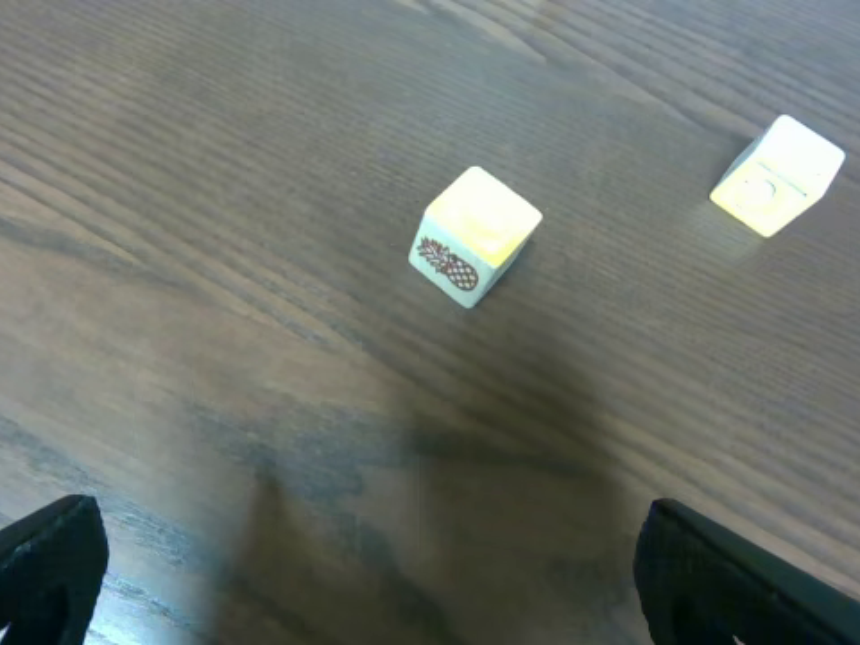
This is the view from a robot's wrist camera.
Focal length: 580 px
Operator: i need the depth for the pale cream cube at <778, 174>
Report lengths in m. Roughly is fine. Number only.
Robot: 0.22
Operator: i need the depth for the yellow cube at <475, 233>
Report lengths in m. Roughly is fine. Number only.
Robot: 0.18
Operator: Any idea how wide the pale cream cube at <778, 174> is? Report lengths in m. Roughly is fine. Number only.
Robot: 0.03
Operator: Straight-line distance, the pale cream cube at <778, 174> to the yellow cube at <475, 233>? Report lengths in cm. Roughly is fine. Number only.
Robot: 13
